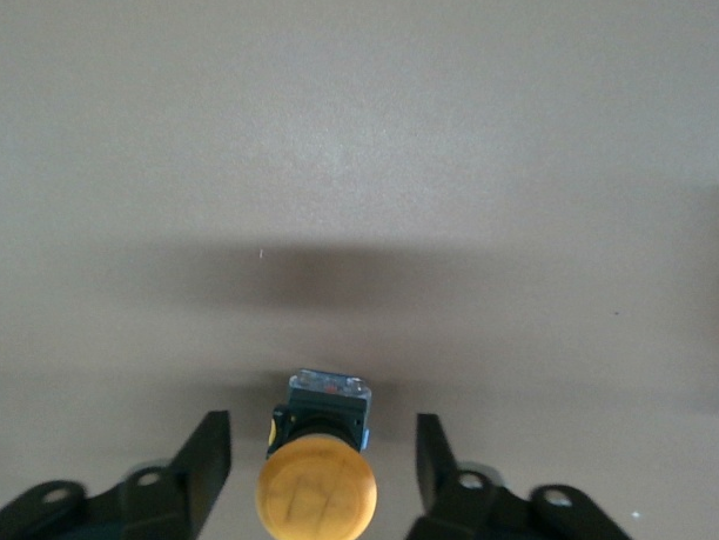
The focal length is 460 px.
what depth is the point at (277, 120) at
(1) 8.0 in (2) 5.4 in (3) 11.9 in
1
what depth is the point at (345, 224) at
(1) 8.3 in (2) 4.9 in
1
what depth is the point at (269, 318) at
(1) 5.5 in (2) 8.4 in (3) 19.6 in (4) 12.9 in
2
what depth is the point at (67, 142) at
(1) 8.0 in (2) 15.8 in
1
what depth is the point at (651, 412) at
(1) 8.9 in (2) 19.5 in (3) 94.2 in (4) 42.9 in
1
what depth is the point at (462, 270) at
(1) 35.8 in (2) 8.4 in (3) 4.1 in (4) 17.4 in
2
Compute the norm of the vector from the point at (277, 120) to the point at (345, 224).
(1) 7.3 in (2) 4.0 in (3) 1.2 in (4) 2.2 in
4
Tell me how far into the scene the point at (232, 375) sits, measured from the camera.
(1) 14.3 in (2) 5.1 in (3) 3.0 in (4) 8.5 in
4
